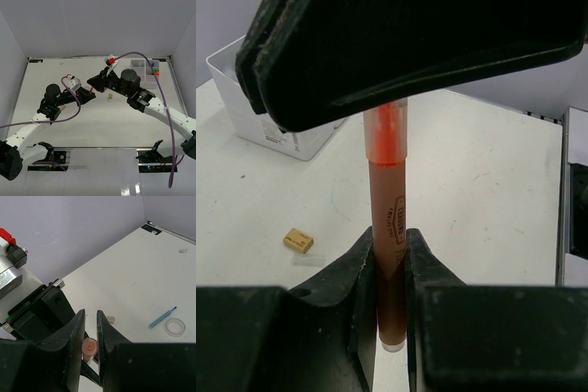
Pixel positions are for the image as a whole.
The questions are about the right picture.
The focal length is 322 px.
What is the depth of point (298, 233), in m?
0.42
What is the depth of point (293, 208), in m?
0.46
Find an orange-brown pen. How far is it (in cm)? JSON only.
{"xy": [388, 200], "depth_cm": 9.6}
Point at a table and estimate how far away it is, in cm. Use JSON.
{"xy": [494, 188], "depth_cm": 53.5}
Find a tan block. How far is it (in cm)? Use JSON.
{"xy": [298, 239], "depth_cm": 41.8}
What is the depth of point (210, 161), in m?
0.50
